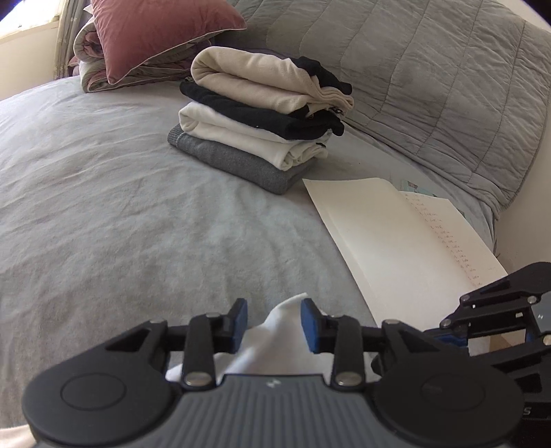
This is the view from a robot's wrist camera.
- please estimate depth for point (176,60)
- 68.3 centimeters.
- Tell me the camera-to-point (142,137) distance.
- 34.1 centimeters.
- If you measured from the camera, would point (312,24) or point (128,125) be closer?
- Point (128,125).
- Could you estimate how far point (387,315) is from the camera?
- 19.1 centimeters.
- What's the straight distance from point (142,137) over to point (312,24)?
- 60.2 centimeters.
